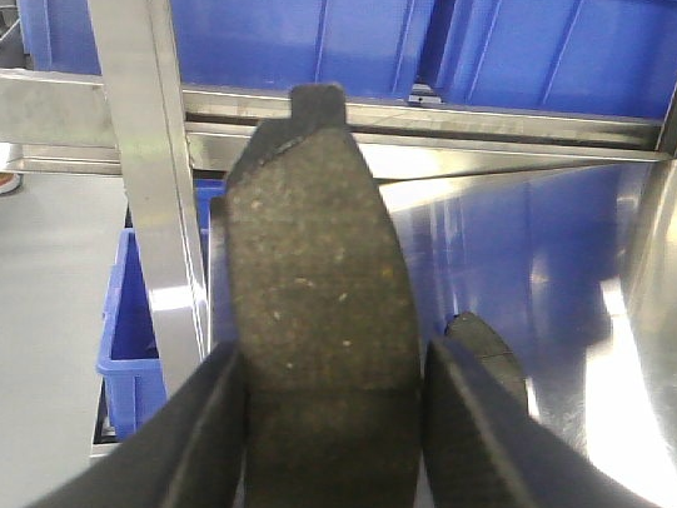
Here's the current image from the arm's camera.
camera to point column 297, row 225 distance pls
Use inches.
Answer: The range from the camera to point column 297, row 225 is 4.3in.
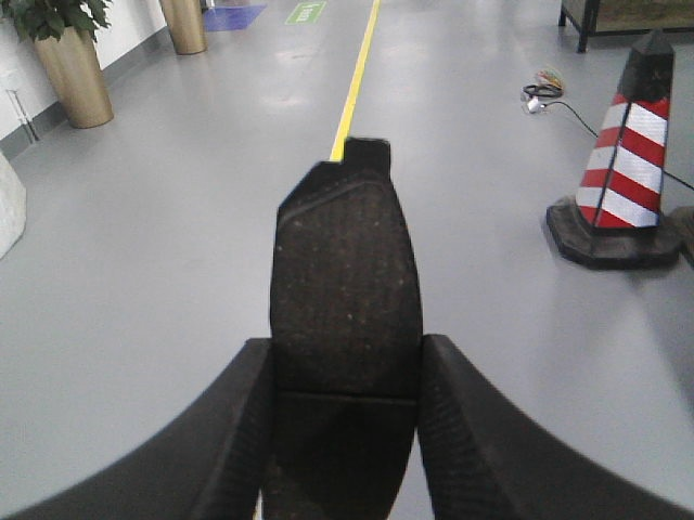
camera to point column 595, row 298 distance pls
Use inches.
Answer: The range from the camera to point column 595, row 298 is 61.8in.
